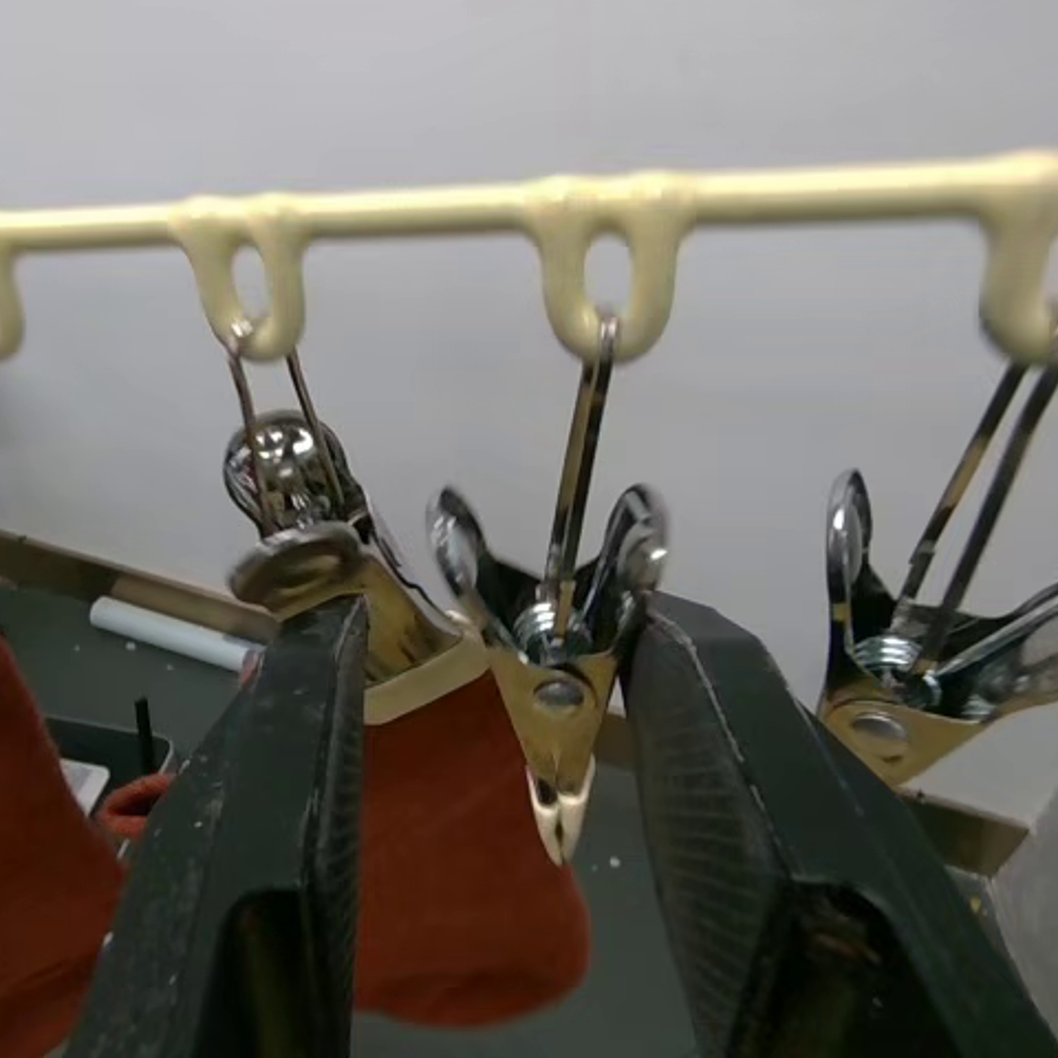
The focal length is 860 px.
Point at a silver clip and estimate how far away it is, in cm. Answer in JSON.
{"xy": [558, 629], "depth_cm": 10.3}
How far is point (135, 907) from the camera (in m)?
0.060
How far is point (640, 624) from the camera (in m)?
0.095
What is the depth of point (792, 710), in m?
0.073
